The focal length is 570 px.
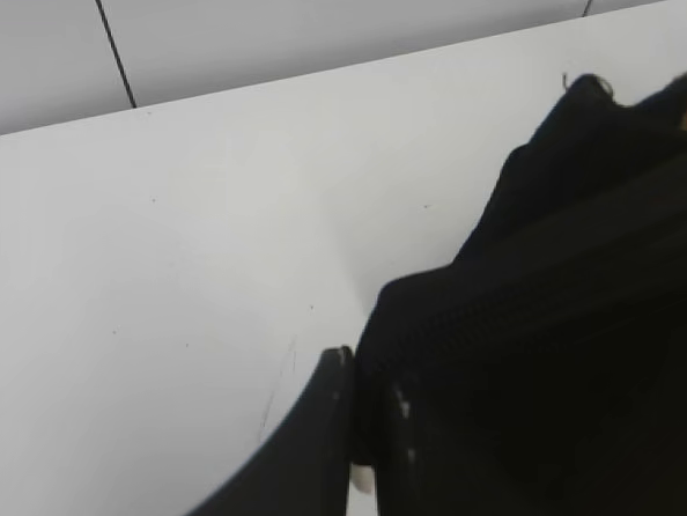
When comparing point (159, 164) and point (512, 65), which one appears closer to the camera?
point (159, 164)

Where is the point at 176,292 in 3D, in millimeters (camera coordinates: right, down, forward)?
(-88, 18, 303)

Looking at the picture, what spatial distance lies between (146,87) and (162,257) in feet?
0.48

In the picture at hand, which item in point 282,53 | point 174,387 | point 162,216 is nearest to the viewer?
point 174,387

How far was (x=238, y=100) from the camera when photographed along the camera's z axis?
39.0 centimetres

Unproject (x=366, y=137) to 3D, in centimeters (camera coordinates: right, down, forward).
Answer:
(1.5, -8.0, 37.4)

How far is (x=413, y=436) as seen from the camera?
0.09m

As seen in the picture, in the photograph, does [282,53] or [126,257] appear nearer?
[126,257]

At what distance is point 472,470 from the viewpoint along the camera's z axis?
0.252ft

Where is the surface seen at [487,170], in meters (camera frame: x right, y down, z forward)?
(0.092, -0.056, 0.362)

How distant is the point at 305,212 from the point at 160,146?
10.7 centimetres

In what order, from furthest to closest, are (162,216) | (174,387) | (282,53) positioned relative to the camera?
(282,53), (162,216), (174,387)

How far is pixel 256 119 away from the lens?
379 millimetres

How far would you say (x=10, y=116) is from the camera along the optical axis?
0.38 m

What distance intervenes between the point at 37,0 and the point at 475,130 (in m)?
0.28

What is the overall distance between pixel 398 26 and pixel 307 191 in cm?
17.5

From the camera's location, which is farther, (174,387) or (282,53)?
(282,53)

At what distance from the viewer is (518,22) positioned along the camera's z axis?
474 millimetres

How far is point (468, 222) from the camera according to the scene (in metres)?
0.34

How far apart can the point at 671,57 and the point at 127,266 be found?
0.43m

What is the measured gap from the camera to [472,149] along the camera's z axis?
373mm

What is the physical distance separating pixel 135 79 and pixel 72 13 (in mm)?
58

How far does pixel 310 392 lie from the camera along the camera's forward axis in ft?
0.32
